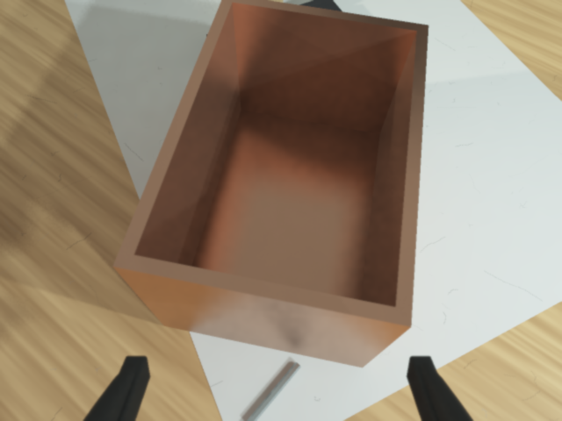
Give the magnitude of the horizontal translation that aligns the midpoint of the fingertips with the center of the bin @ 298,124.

About 4.3 in.

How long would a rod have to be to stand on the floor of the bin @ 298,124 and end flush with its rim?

About 3.5 in.

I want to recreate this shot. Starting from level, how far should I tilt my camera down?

About 62 deg.

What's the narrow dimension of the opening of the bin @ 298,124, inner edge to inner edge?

About 4.0 in.

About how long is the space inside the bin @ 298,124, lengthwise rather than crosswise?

About 6.1 in.

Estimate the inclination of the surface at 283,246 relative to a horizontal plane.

About 0 deg.

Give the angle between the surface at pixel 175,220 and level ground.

About 90 deg.

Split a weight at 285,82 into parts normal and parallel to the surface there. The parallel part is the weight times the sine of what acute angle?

About 90 deg.

